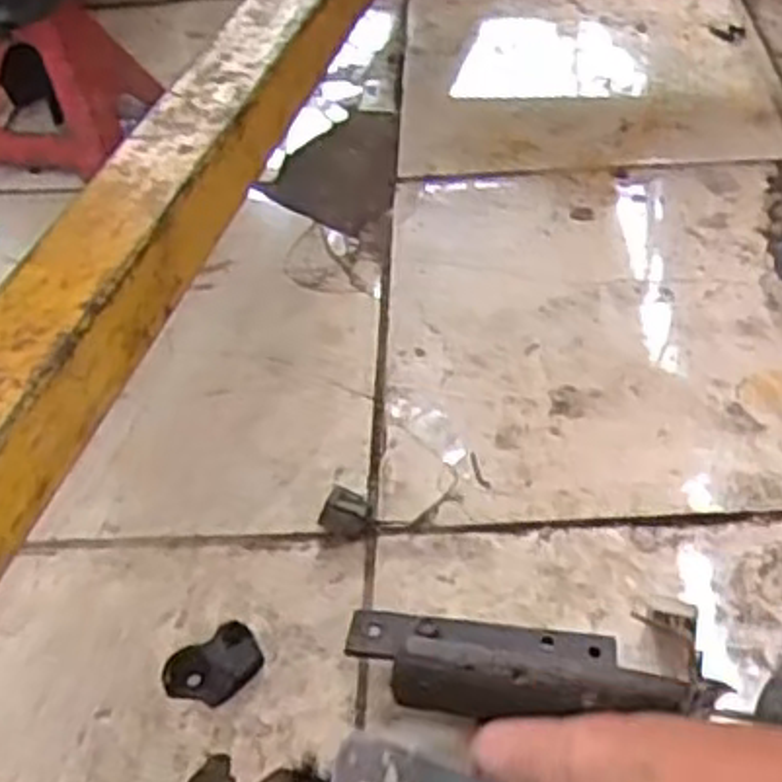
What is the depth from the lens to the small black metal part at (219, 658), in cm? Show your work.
Edges: (166, 695), (258, 641)
Real span parallel to the image plane: about 6.4 cm
Span in the image = sqrt((258 - 166)^2 + (695 - 641)^2) = 107 px
Focal length: about 1100 px
Depth = focal length * real span / span in the image = 1100 * 6.4 / 107 = 65.8 cm
